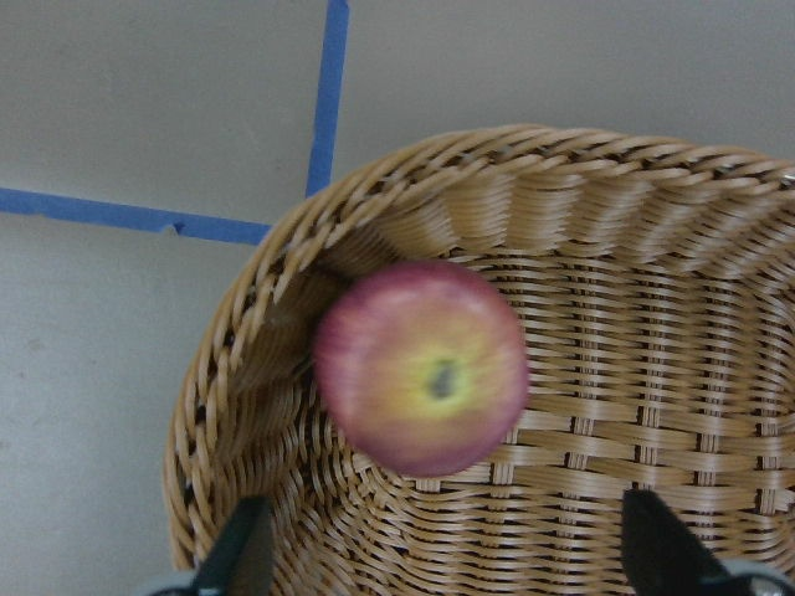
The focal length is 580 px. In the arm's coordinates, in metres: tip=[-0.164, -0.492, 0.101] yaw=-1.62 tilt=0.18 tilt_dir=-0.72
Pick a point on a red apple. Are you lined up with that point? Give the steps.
Red apple: at (417, 350)
Where the gripper would land: (423, 469)
Error right in the picture ≈ -0.002 m
Error up in the picture ≈ 0.042 m
Picture right, in the arm's axes = (cos(yaw), sin(yaw)) = (cos(-1.62), sin(-1.62)) = (-0.049, -0.999)
Picture up, in the arm's axes = (-sin(yaw), cos(yaw)) = (0.999, -0.049)
Move = error right · picture right + error up · picture up = -0.002 · (-0.049, -0.999) + 0.042 · (0.999, -0.049) = (0.042, 0.000) m
Target = tip + move = (-0.164, -0.492) + (0.042, 0.000) = (-0.122, -0.492) m
Distance to move = √(0.042² + 0.000²) = 0.042 m
Lined up (within 0.02 m)? 0.042 ≥ 0.02, so no
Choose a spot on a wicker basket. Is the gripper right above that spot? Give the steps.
Wicker basket: at (639, 253)
Where the gripper would land: (423, 469)
Error right in the picture ≈ 0.098 m
Error up in the picture ≈ 0.078 m
Picture right, in the arm's axes = (cos(yaw), sin(yaw)) = (cos(-1.62), sin(-1.62)) = (-0.049, -0.999)
Picture up, in the arm's axes = (-sin(yaw), cos(yaw)) = (0.999, -0.049)
Move = error right · picture right + error up · picture up = 0.098 · (-0.049, -0.999) + 0.078 · (0.999, -0.049) = (0.073, -0.102) m
Target = tip + move = (-0.164, -0.492) + (0.073, -0.102) = (-0.091, -0.594) m
Distance to move = √(0.073² + (-0.102)²) = 0.125 m
Lined up (within 0.02 m)? 0.125 ≥ 0.02, so no
